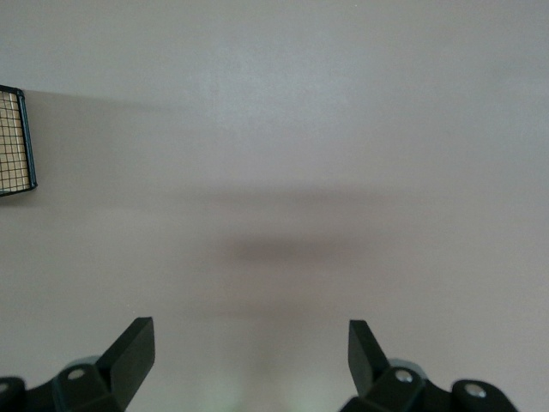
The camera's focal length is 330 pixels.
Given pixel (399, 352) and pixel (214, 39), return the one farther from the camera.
Pixel (399, 352)
